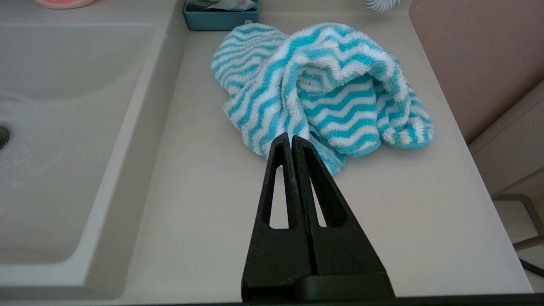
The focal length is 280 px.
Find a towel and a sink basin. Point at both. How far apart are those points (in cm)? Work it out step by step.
Towel: pixel (316, 85), depth ≈ 27.5 cm
Sink basin: pixel (89, 58), depth ≈ 38.4 cm
Difference in the image plane ≈ 31.0 cm
Depth difference = 38.4 − 27.5 = 10.9 cm
Straight-line distance = √(difference in the image plane² + depth difference²) = √(31.0² + 10.9²) = 32.9 cm
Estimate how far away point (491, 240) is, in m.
0.27
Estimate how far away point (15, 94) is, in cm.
43.7
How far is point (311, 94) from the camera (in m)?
0.29
